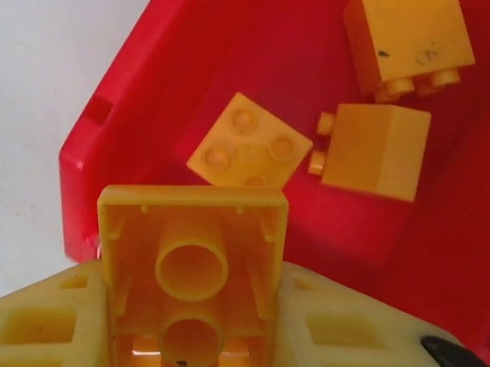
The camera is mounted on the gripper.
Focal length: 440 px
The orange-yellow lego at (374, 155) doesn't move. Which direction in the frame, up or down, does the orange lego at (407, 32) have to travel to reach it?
down
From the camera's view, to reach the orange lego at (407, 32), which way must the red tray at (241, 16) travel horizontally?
right
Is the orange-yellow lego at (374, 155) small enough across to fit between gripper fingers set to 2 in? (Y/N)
Y
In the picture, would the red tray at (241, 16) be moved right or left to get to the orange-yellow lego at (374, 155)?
right
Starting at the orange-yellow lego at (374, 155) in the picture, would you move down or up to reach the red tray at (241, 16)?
up
